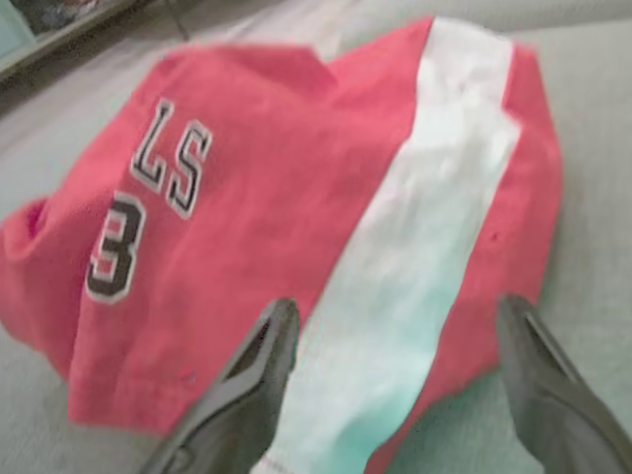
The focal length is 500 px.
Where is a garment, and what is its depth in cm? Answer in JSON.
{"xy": [341, 184], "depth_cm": 15.3}
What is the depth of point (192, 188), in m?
0.150
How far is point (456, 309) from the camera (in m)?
0.155
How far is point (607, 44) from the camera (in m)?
0.314
